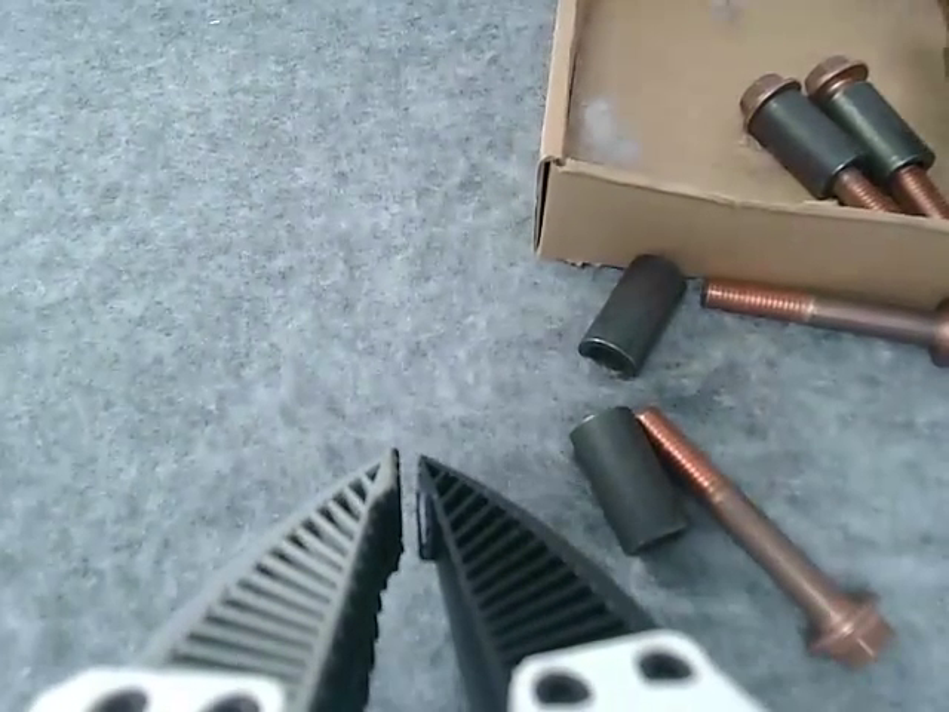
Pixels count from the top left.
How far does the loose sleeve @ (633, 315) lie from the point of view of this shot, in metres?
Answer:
0.176 m, roughly.
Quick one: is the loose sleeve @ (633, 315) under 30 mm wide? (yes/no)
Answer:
yes
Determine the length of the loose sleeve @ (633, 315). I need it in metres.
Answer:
Around 0.035 m, longest side.
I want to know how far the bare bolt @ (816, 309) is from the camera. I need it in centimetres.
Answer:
Estimated at 18.4 cm.
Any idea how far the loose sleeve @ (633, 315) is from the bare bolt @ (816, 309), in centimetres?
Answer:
About 5.2 cm.
